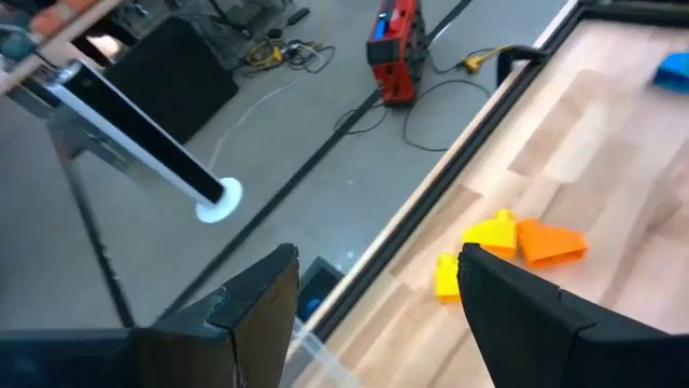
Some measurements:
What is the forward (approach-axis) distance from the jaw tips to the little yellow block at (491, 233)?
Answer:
301 millimetres
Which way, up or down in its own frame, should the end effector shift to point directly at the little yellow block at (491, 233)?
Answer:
down
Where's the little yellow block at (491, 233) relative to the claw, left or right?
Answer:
right
